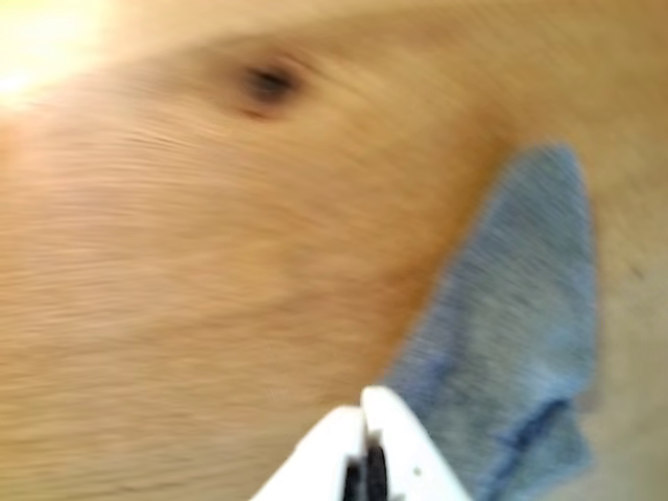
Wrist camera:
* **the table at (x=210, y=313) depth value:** 144 millimeters
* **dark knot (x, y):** (x=270, y=80)
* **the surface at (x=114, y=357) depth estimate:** 137 millimeters
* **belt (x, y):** Not found
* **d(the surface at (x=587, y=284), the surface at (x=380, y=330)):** 90 millimeters
